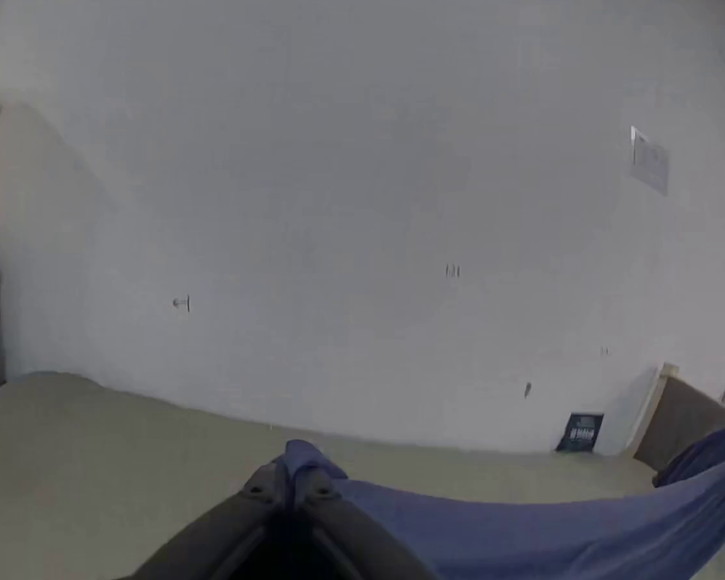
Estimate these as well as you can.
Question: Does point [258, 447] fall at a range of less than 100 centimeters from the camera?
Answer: Yes

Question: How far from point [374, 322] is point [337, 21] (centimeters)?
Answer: 75.1 centimeters

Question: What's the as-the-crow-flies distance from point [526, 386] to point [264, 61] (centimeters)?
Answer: 110.0 centimeters

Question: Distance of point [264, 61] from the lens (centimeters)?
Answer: 74.1 centimeters

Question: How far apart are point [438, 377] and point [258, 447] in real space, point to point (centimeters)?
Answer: 48.9 centimeters

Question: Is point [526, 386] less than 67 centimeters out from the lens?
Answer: No

